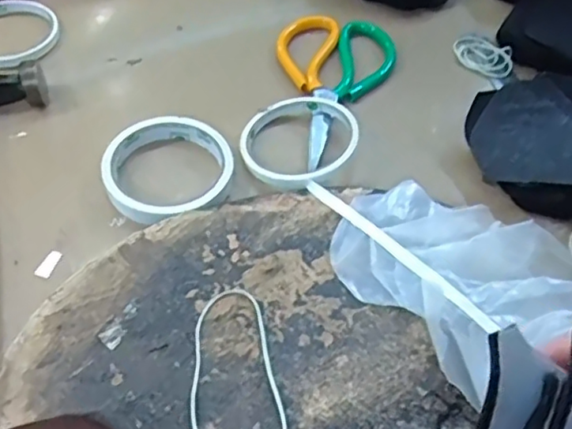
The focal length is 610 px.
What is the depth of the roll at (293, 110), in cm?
45.4
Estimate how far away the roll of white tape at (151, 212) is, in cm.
43.3
